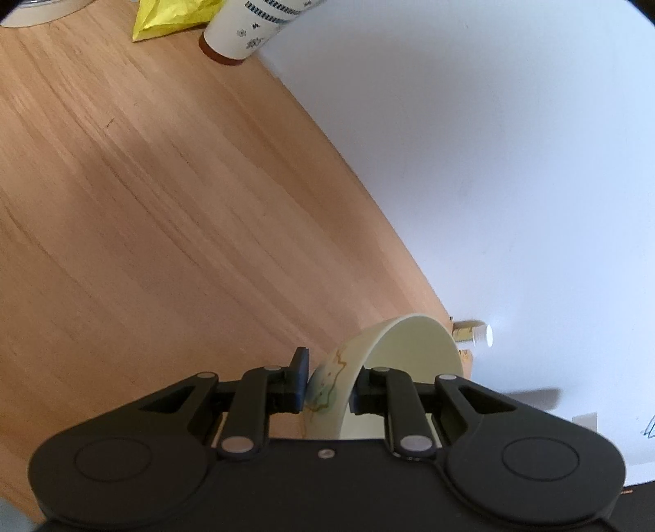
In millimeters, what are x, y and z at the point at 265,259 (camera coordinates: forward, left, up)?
(298, 64, 36)

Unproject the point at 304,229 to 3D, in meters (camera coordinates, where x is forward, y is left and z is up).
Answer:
(0.342, 0.031, 0.074)

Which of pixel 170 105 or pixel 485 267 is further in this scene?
pixel 485 267

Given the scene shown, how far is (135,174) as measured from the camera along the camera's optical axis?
20.4 cm

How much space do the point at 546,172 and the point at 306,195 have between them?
324 millimetres

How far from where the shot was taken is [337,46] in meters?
0.301

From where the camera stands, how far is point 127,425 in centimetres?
6.1

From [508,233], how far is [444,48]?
28.6cm

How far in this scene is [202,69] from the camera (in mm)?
251

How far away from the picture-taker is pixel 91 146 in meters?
0.172

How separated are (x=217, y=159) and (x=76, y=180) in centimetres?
13.9

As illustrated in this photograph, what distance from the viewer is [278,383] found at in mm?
109

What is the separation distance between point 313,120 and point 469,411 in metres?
0.417

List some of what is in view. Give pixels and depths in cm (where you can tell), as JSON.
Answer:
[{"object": "white wall", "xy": [491, 143], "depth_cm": 33.1}, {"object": "wooden table", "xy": [163, 204], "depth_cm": 22.5}, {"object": "bowl", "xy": [419, 348]}]

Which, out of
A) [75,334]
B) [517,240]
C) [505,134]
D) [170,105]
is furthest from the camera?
[517,240]

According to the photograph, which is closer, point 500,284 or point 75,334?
point 75,334

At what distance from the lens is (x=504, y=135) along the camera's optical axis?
31.6 cm

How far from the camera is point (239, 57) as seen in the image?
0.890 feet
